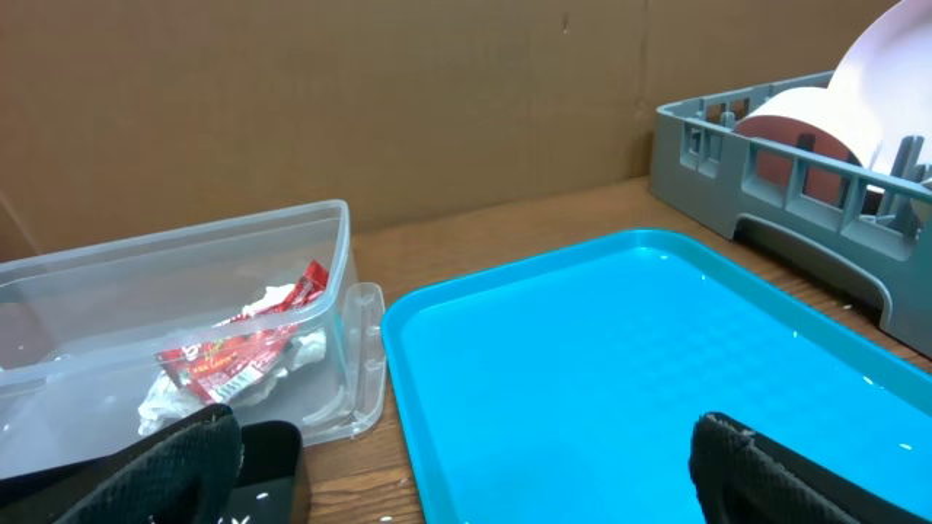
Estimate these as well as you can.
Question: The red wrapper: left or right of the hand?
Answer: Left.

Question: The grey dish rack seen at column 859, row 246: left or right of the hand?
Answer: Right.

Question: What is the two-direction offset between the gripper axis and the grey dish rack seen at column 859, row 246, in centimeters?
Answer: 28.5 centimetres to the right and 6.7 centimetres down.

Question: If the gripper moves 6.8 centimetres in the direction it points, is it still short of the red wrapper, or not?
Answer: Yes.

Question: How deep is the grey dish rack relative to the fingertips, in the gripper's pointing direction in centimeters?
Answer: 24.1 centimetres.

